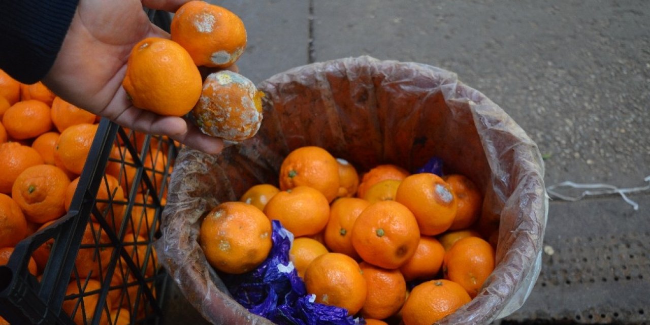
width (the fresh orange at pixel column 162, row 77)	61 millimetres
